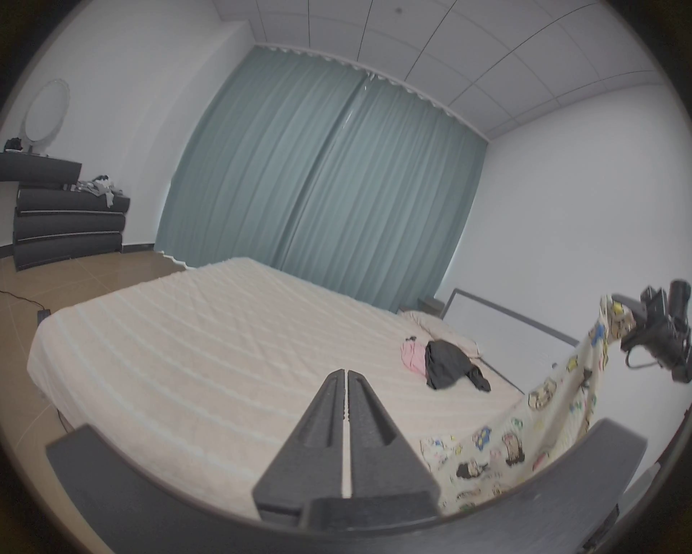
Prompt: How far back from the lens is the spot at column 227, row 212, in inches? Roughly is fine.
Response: 63in

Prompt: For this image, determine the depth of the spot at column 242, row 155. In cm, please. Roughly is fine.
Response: 152cm

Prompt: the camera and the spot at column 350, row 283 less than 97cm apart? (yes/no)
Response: no

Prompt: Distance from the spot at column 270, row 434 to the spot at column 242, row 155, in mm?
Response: 2143mm

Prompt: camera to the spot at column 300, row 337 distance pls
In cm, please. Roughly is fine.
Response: 67cm

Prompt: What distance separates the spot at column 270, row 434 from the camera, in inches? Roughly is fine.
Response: 11in

